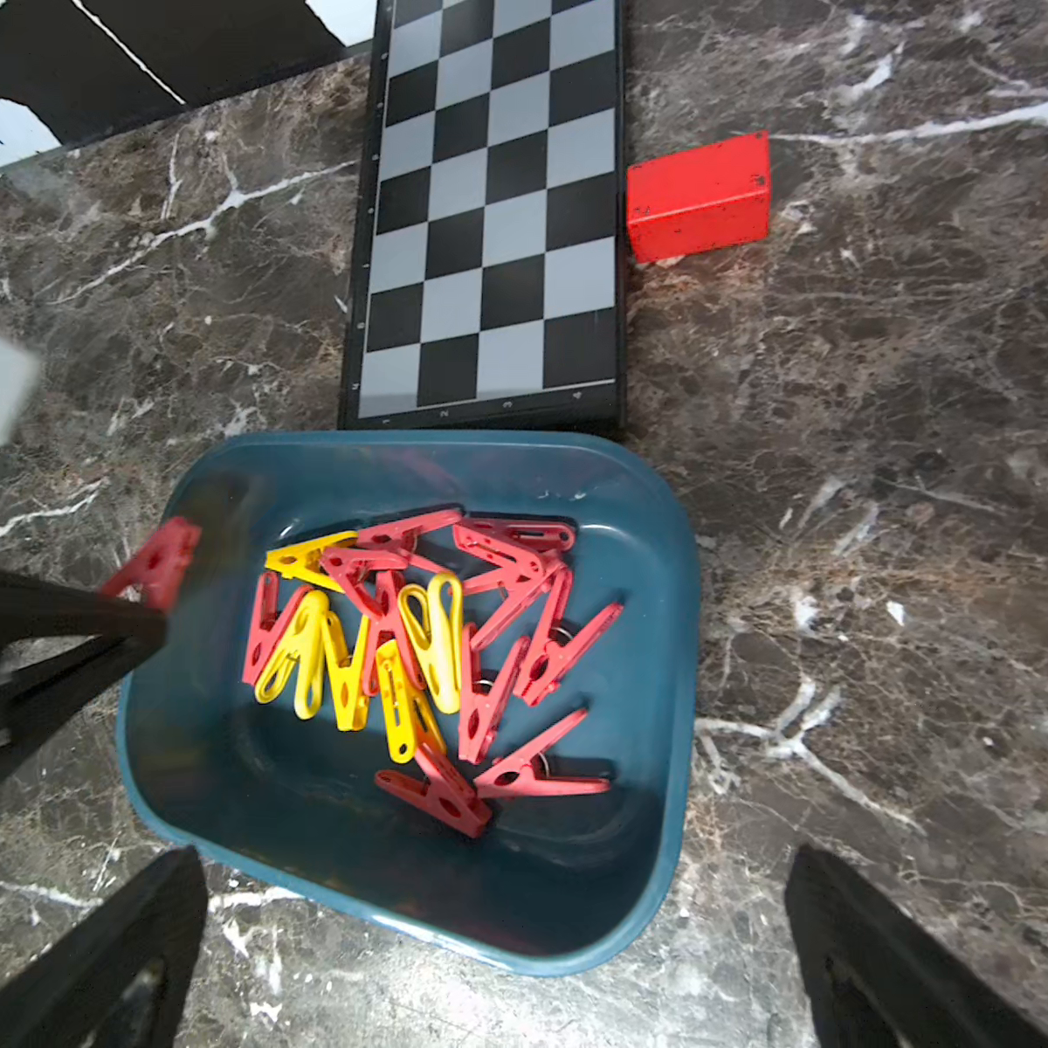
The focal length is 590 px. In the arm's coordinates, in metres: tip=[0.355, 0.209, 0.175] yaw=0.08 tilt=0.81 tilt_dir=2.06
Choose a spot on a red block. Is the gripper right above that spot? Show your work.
Red block: at (695, 195)
Where the gripper would land: (646, 778)
Error right in the image ≈ 0.038 m
Error up in the image ≈ 0.224 m
Image right, in the arm's axes = (cos(yaw), sin(yaw)) = (cos(0.08), sin(0.08)) = (0.997, 0.080)
Image up, in the arm's axes = (-sin(yaw), cos(yaw)) = (-0.080, 0.997)
Move = error right × image right + error up × image up = 0.038 × (0.997, 0.080) + 0.224 × (-0.080, 0.997) = (0.020, 0.226) m
New position = tip + move = (0.355, 0.209) + (0.020, 0.226) = (0.375, 0.435) m
Length of the move = √(0.020² + 0.226²) = 0.227 m
Lined up (within 0.02 m)? 0.227 ≥ 0.02, so no
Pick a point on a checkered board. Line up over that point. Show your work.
Checkered board: at (488, 208)
Where the gripper would land: (646, 778)
Error right in the image ≈ -0.056 m
Error up in the image ≈ 0.246 m
Image right, in the arm's axes = (cos(yaw), sin(yaw)) = (cos(0.08), sin(0.08)) = (0.997, 0.080)
Image up, in the arm's axes = (-sin(yaw), cos(yaw)) = (-0.080, 0.997)
Move = error right × image right + error up × image up = -0.056 × (0.997, 0.080) + 0.246 × (-0.080, 0.997) = (-0.076, 0.241) m
New position = tip + move = (0.355, 0.209) + (-0.076, 0.241) = (0.279, 0.450) m
Length of the move = √((-0.076)² + 0.241²) = 0.253 m
Lined up to begin with (within 0.02 m)? 0.253 ≥ 0.02, so no
